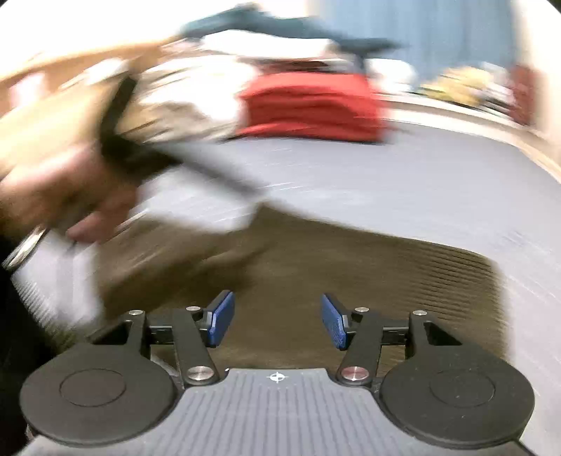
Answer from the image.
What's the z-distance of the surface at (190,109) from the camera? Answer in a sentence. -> The surface at (190,109) sits 39.7 in from the camera.
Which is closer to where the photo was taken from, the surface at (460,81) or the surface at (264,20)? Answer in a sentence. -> Of the surface at (460,81) and the surface at (264,20), the camera is closer to the surface at (264,20).
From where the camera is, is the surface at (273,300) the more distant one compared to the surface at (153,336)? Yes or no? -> yes
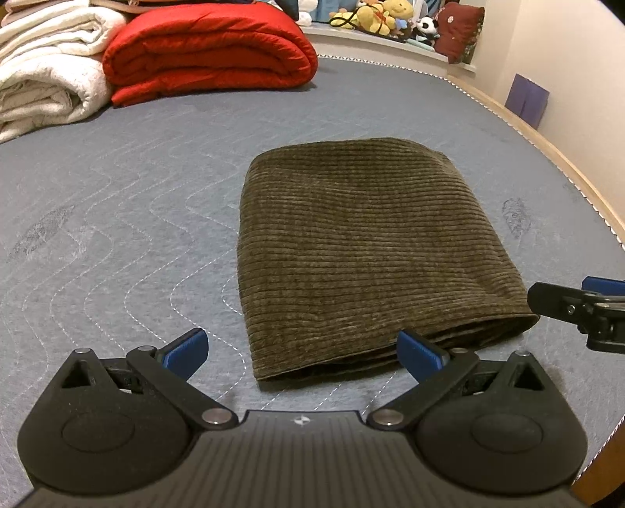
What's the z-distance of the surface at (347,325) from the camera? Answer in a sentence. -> The surface at (347,325) sits 8.3 in from the camera.
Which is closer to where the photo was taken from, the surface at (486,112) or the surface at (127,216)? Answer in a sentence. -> Of the surface at (486,112) and the surface at (127,216), the camera is closer to the surface at (127,216).
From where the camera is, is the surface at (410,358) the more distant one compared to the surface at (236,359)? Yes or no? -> no
